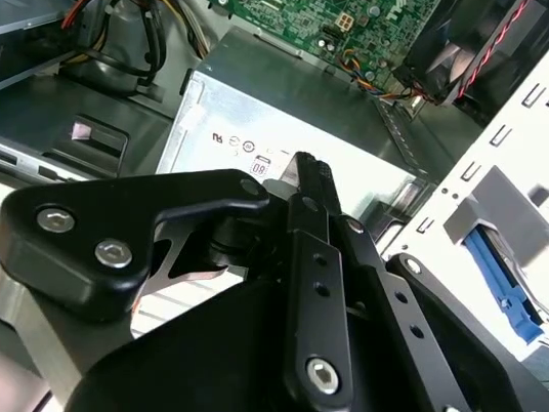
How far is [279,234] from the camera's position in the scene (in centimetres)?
11.1

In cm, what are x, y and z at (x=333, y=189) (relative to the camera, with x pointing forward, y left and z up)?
(14.3, -2.1, 0.6)

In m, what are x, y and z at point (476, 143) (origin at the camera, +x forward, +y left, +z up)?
(0.195, -0.098, 0.030)

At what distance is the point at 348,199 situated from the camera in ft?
0.763

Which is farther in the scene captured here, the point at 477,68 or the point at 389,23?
the point at 389,23

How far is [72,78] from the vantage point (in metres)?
0.341

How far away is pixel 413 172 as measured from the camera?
22.7 centimetres

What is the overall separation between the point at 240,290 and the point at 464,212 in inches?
14.10

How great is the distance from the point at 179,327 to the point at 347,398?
31 mm

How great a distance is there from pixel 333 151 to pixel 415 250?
7.5 centimetres

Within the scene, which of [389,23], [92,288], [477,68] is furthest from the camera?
[389,23]

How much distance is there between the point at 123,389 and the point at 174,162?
0.585ft

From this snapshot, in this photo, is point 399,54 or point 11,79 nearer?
point 11,79

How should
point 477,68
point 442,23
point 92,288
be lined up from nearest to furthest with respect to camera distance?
point 92,288
point 477,68
point 442,23

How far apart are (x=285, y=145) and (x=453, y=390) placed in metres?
0.161

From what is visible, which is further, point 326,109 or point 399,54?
point 399,54

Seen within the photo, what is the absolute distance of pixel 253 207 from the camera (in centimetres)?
10.8

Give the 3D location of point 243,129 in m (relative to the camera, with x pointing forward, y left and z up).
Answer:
(0.213, 0.016, 0.040)

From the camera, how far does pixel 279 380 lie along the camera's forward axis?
0.207 ft

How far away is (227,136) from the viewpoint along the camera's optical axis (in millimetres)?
215

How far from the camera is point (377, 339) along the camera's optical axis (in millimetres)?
86

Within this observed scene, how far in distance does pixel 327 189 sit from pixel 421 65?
6.25 inches

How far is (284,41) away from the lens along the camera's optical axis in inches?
12.73
